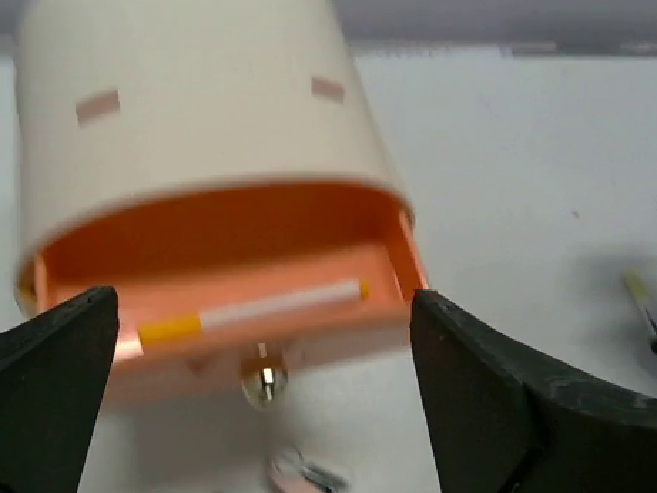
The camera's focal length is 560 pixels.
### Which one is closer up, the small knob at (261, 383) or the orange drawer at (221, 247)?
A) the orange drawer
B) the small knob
B)

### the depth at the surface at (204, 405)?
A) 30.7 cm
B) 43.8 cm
B)

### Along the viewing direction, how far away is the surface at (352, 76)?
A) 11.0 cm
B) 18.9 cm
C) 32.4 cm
C)

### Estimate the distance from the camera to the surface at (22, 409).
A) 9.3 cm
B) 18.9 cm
A)

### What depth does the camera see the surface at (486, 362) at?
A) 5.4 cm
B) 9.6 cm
B)

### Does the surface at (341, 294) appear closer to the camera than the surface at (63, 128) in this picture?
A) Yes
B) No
B)

